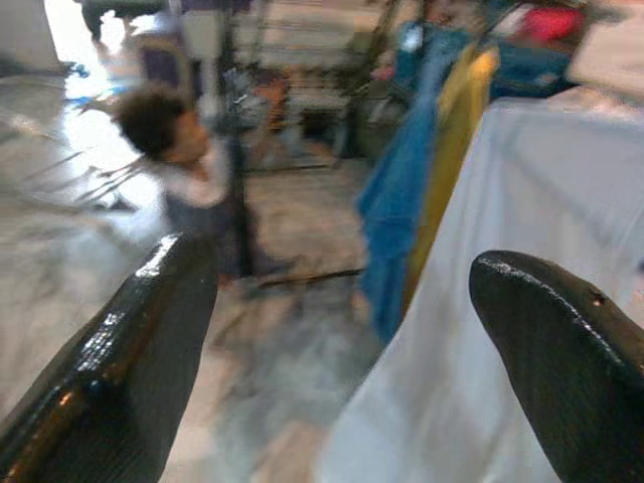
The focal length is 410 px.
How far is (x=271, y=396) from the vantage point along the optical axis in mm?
939

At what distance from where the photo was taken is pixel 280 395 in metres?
0.944

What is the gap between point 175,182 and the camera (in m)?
1.066

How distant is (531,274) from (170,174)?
1089mm

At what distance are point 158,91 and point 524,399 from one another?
1.056 meters

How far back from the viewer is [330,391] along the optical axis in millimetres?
965

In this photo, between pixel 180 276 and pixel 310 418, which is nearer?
pixel 180 276

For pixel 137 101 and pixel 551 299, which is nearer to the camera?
pixel 551 299

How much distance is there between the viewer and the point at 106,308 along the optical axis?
0.233ft

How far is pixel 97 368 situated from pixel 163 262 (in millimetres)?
26

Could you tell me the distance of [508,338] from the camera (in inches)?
3.47

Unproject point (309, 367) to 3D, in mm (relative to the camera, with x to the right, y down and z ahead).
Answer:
(-39, 317, 1014)

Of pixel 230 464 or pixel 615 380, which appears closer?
pixel 615 380

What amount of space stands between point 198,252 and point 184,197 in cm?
105.0

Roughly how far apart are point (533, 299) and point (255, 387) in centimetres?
96.2

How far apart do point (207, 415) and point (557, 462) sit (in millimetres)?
931

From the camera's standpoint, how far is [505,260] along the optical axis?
100 mm

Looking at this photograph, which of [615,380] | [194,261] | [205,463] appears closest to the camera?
[615,380]

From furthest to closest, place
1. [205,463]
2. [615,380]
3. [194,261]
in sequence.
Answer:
[205,463] > [194,261] > [615,380]

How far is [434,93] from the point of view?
626mm

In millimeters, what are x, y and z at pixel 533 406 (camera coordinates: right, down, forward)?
(45, 36, 88)

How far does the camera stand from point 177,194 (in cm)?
107.1

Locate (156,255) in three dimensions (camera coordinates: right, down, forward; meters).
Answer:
(-0.034, 0.003, 0.082)
